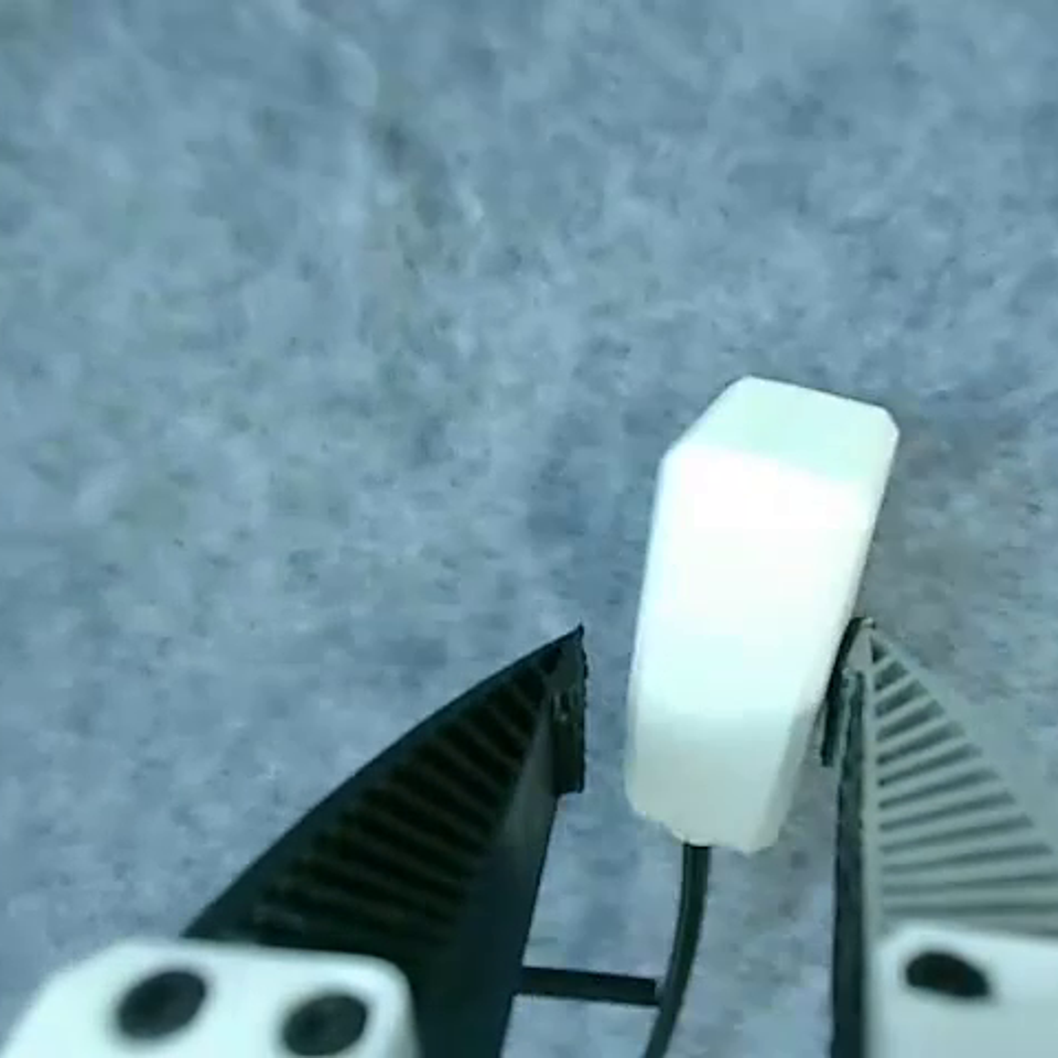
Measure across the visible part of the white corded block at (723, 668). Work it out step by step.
True span ≈ 5.6 cm
Edge pixels: (680, 835), (796, 387)
Span in the image = √((796 − 680)² + (835 − 387)²) = 463 px
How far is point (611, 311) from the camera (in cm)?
11.3
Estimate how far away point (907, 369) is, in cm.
11.8
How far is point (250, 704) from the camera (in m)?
0.137
